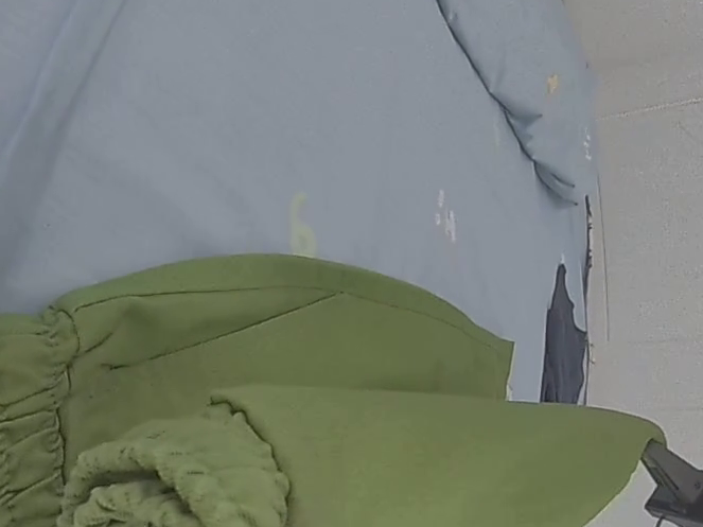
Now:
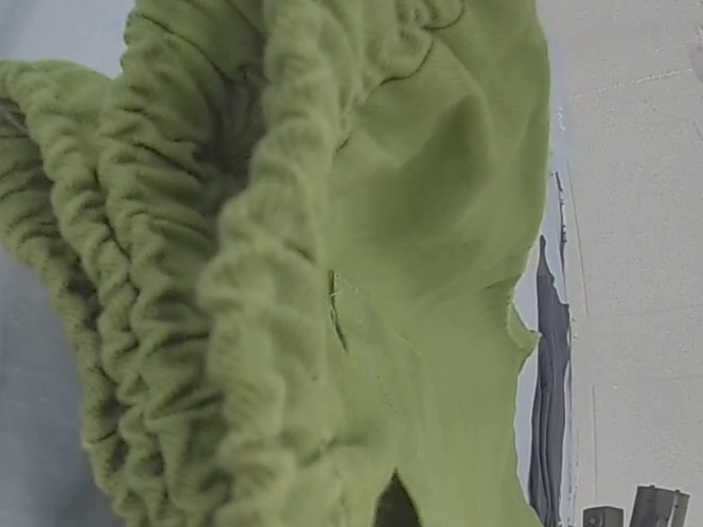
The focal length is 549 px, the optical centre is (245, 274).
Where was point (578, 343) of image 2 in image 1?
[595, 368]
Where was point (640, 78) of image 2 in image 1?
[676, 102]
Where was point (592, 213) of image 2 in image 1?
[619, 238]
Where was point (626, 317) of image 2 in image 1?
[645, 344]
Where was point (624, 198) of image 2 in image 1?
[652, 224]
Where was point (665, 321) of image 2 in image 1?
[684, 351]
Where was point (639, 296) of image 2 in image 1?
[661, 324]
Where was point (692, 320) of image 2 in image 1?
out of view
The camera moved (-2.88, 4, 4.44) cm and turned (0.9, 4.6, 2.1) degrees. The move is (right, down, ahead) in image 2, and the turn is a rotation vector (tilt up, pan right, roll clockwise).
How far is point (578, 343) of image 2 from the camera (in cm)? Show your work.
Same point in image 1: (595, 368)
Lens distortion: too large to triangulate
Estimated depth ≈ 95.8 cm
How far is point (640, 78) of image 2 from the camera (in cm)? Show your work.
Same point in image 1: (676, 102)
Lens distortion: too large to triangulate
Estimated depth ≈ 104.7 cm
